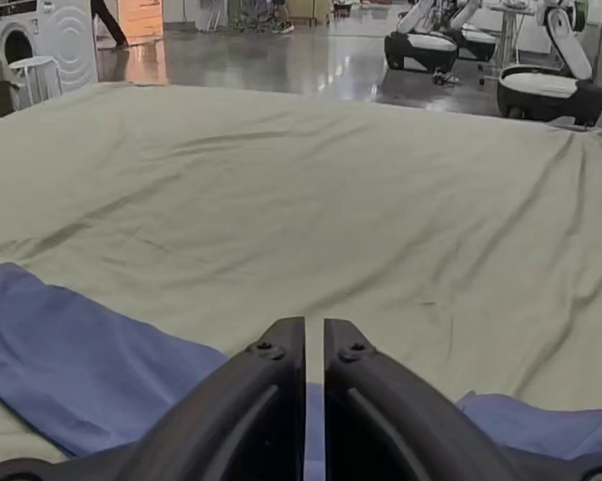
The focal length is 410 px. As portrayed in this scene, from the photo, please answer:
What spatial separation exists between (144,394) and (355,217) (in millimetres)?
370

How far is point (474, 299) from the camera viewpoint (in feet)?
1.405

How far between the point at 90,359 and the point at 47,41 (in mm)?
2821

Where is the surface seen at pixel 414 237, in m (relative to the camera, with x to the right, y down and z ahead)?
(0.149, -0.001, 0.530)

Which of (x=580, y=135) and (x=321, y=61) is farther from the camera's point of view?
(x=321, y=61)

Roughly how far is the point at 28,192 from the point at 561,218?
0.877 m

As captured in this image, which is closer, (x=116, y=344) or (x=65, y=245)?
(x=116, y=344)

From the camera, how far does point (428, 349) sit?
1.230ft

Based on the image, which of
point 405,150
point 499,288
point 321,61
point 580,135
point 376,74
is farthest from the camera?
point 321,61

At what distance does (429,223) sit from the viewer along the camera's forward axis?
0.557 m

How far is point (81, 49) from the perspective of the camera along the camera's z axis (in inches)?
100.41

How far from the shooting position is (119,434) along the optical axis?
278mm

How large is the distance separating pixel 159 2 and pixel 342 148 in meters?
7.872

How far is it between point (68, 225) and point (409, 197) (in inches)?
20.14

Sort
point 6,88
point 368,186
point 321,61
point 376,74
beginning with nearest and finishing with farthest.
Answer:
1. point 368,186
2. point 6,88
3. point 376,74
4. point 321,61

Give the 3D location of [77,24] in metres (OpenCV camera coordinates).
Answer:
(-1.691, -1.513, 2.431)

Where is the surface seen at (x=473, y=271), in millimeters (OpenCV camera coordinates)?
(205, 43, 468)

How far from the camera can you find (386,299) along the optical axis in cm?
43.5

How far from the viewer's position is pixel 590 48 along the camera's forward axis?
3270 millimetres

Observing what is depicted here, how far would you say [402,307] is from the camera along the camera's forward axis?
0.424 meters

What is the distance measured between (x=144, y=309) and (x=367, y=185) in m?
0.403

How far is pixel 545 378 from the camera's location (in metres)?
0.331

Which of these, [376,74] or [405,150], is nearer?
[405,150]
